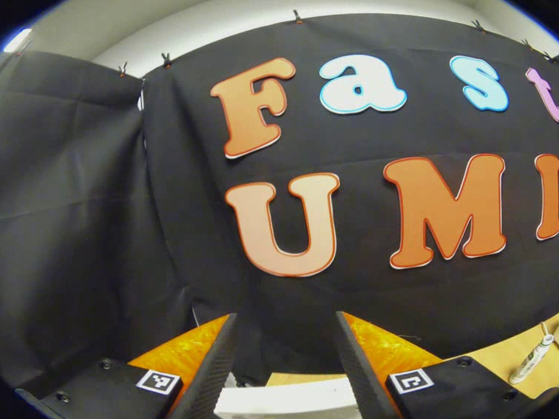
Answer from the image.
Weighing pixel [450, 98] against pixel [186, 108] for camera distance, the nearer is pixel [450, 98].
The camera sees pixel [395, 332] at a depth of 574 mm.
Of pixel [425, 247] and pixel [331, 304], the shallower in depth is pixel [425, 247].
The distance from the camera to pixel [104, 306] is 472 mm.
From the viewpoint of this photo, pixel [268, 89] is 657 mm away.
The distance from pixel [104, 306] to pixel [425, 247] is 898 mm.
